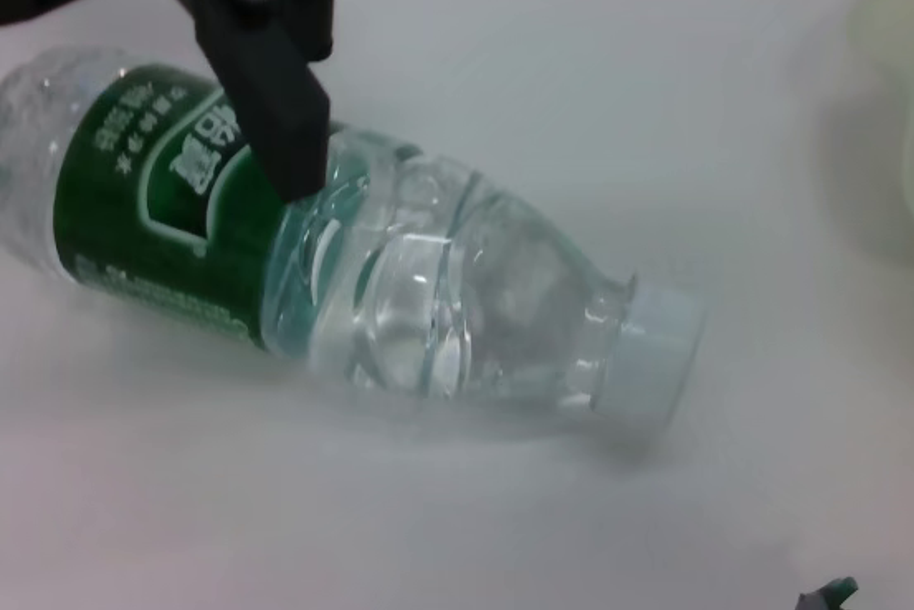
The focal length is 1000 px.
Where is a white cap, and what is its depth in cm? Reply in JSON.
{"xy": [655, 349], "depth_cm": 22.4}
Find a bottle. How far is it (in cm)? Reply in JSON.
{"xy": [409, 280], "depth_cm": 22.3}
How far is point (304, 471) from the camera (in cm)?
24.3
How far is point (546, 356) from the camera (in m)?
0.227
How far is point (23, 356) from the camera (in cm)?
25.7
